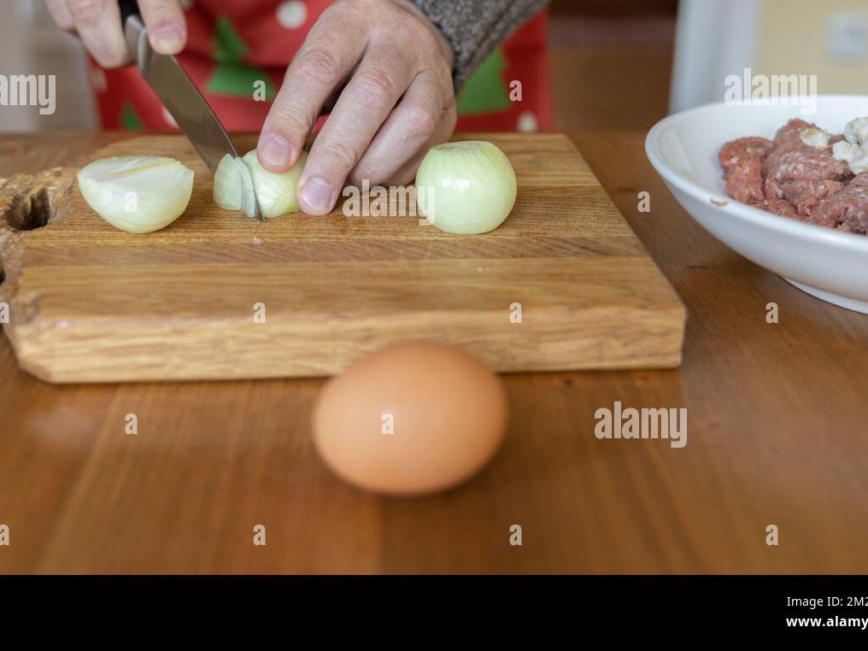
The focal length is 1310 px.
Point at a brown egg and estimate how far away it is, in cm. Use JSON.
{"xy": [410, 420], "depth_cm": 44.6}
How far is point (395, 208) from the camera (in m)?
0.616
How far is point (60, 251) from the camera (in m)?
0.565
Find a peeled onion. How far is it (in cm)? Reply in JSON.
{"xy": [137, 191], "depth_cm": 57.1}
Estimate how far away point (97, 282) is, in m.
0.543
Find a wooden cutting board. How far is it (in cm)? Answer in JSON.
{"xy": [339, 284], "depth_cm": 54.3}
